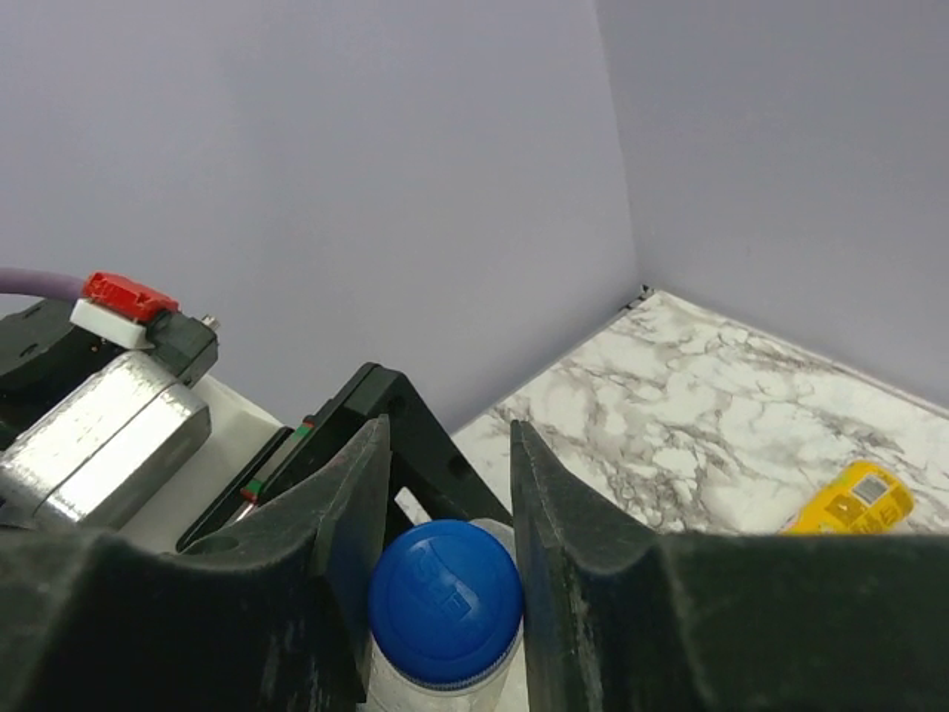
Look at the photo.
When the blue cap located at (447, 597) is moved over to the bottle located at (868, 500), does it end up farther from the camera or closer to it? Farther
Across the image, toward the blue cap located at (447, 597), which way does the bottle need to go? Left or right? Left
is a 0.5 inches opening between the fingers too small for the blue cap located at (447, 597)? Yes
